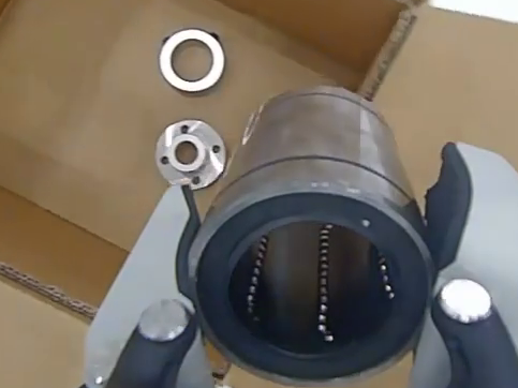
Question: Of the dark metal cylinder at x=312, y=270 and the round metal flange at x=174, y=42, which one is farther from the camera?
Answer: The round metal flange.

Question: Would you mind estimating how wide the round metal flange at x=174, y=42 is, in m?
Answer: 0.052 m.

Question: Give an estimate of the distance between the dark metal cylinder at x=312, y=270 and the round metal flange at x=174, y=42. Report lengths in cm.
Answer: 34.6 cm.

